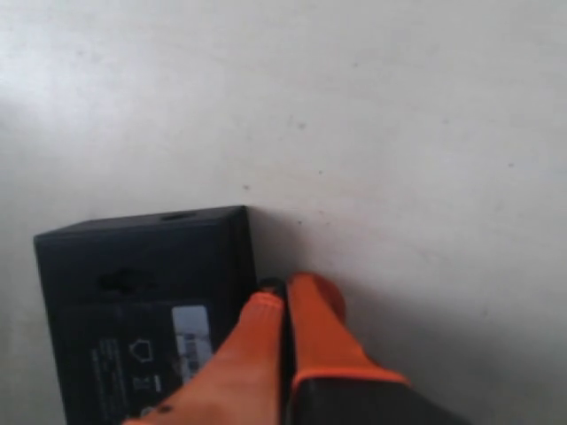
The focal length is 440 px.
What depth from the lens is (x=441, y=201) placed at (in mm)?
124

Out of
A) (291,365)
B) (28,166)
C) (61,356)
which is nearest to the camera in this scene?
(291,365)

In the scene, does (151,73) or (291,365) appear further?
(151,73)

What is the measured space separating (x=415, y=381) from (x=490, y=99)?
0.275 feet

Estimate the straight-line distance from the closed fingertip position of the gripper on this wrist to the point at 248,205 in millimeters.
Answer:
36

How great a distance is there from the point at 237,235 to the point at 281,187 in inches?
0.87

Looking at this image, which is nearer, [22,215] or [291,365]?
[291,365]

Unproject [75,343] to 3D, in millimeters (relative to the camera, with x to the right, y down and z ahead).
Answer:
(-59, 42, 126)

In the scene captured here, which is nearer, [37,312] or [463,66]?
[463,66]

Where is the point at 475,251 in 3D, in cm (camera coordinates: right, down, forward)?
(5.4, 1.6, 12.3)

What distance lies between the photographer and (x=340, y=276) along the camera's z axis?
133 millimetres

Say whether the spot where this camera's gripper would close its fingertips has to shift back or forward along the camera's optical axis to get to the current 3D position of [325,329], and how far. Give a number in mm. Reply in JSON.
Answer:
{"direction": "back", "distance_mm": 32}

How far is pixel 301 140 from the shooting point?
0.428ft

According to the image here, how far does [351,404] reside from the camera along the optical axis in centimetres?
6.3

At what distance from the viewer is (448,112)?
0.395 ft

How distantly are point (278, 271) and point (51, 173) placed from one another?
8.5cm

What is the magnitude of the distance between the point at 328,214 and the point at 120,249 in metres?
0.060

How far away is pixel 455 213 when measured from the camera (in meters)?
0.123

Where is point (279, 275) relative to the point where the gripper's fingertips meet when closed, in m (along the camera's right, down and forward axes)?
(-0.003, -0.008, 0.017)

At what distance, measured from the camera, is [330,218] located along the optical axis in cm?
13.1

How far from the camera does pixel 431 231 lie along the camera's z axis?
0.125 meters

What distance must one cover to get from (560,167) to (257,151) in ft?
0.272

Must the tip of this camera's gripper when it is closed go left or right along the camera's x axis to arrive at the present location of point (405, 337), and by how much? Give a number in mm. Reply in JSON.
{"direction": "right", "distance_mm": 35}

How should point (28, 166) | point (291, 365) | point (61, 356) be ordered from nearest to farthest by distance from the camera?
point (291, 365), point (61, 356), point (28, 166)

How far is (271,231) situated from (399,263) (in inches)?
1.55

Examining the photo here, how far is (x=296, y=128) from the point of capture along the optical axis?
0.130m

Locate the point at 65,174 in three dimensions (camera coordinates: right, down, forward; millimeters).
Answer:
(-74, -7, 150)
